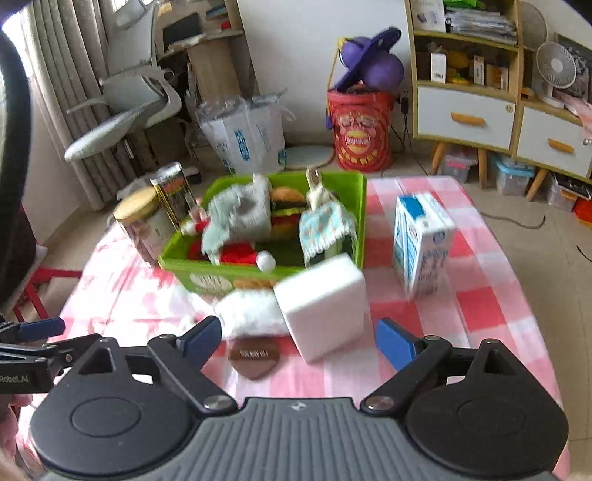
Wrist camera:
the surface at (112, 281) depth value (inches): 16.5
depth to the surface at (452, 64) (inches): 27.3
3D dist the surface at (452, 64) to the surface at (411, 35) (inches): 8.5
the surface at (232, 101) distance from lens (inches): 40.6
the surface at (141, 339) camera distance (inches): 12.6
